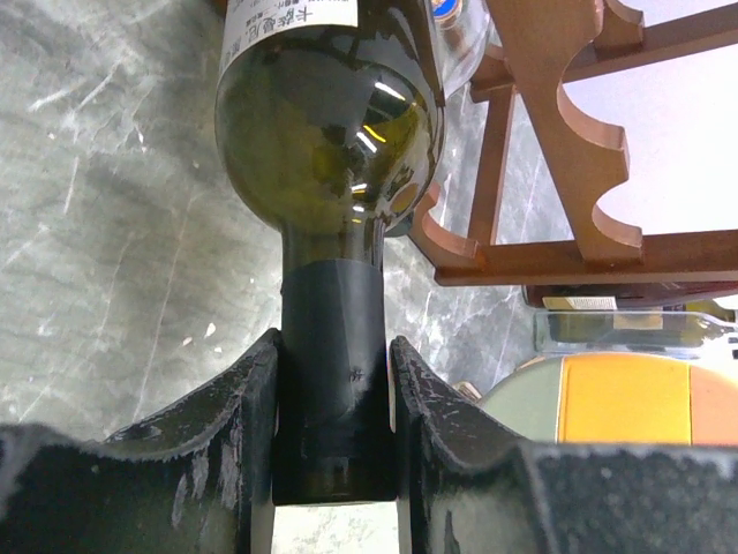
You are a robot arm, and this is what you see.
- Find the distance between the spot at column 608, row 426 and the camera.
A) 33.9 cm
B) 10.2 cm
C) 18.6 cm
D) 61.9 cm
- A
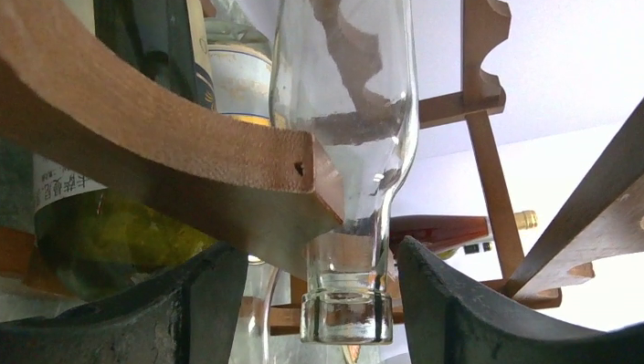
- Find the distance between the spot at column 168, row 156 and the camera.
A) 7.2 cm
B) 5.0 cm
- A
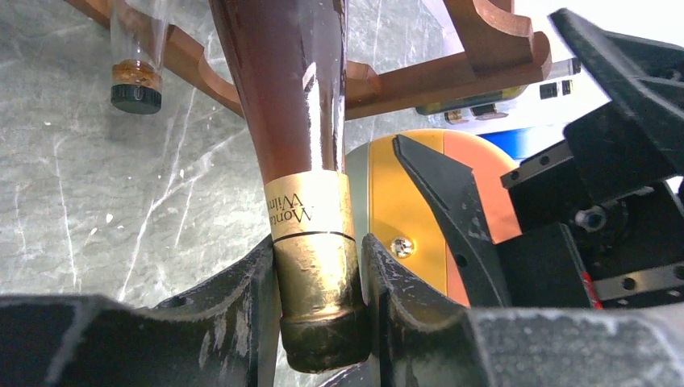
- Find the distance between the spot at column 99, row 339 and the camera.
A) 5.5 cm
B) 3.8 cm
- B
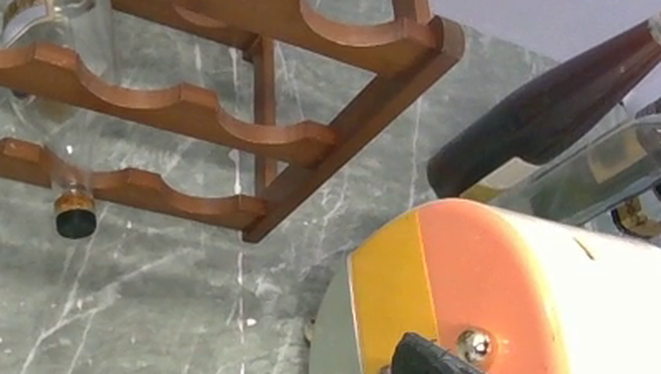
- Find the distance between the spot at column 183, row 246 and the camera.
A) 59.1 cm
B) 120.6 cm
C) 28.9 cm
D) 14.2 cm
- A
